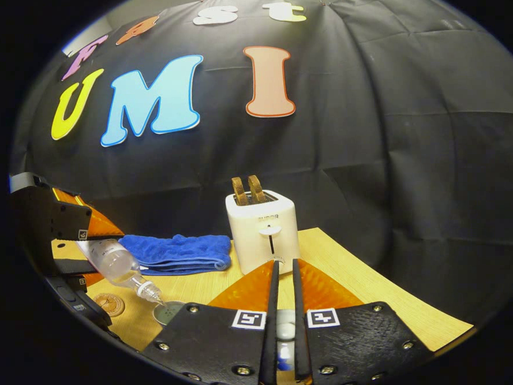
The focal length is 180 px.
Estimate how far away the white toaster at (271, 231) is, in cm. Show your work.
Real span ≈ 11.6 cm
Opposite edges: (232, 237), (296, 228)
Apparent span = sqrt((296 - 232)^2 + (237 - 228)^2) = 65 px
Distance = focal length * real span / apparent span = 180 * 11.6 / 65 = 32.1 cm
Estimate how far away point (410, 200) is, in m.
0.386
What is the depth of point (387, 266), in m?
0.440
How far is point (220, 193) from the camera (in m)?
0.501
